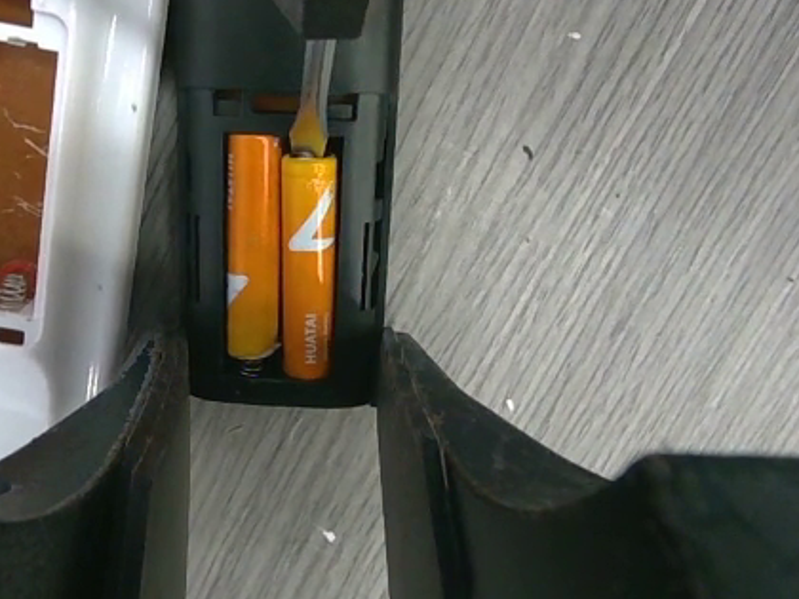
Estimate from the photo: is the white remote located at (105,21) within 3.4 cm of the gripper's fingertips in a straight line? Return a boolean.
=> False
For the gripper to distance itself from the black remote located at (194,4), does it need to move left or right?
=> right
